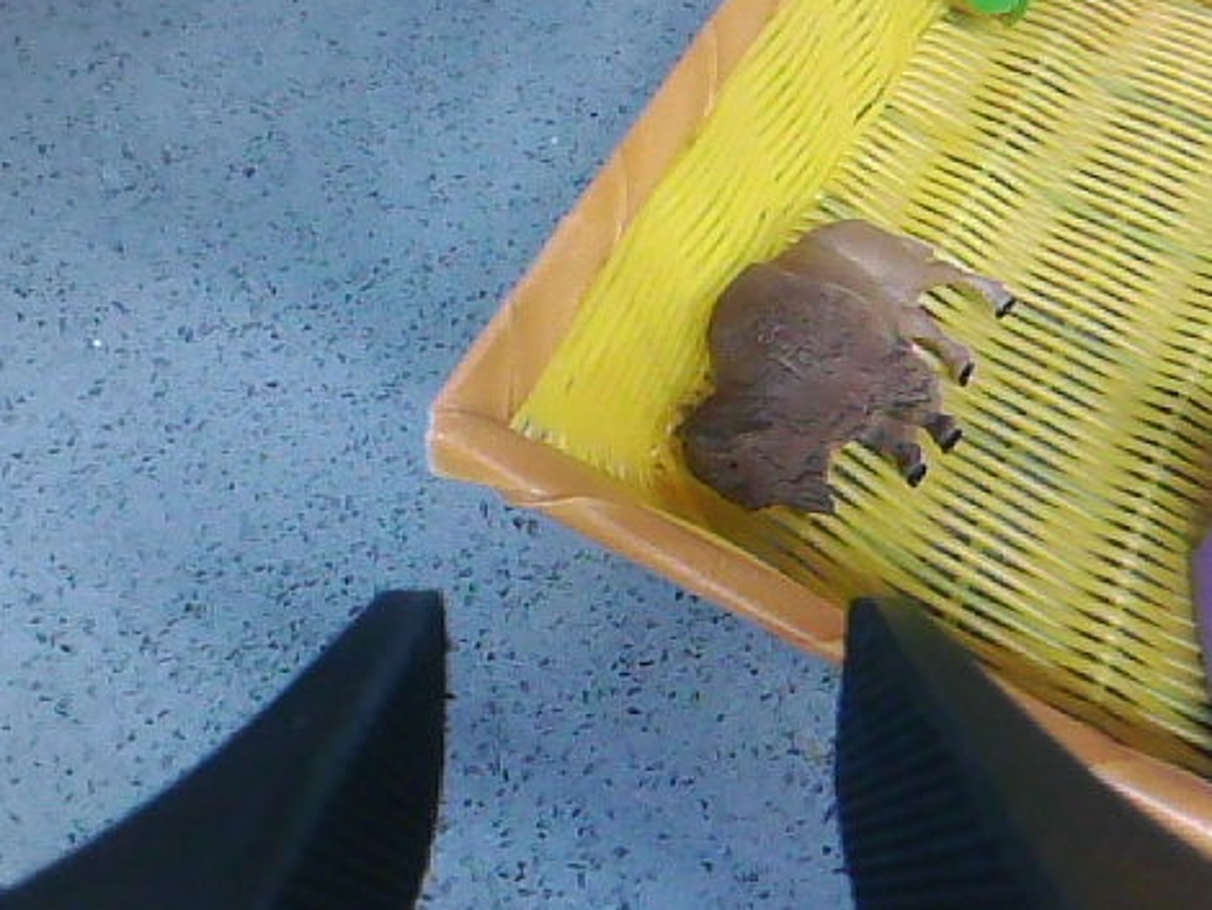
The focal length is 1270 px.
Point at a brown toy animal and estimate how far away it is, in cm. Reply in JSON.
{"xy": [818, 328], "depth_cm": 28.1}
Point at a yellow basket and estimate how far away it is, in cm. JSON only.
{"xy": [1151, 153], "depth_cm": 36.3}
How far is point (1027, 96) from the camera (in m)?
0.370
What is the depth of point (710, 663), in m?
0.288
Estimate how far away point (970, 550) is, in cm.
29.3
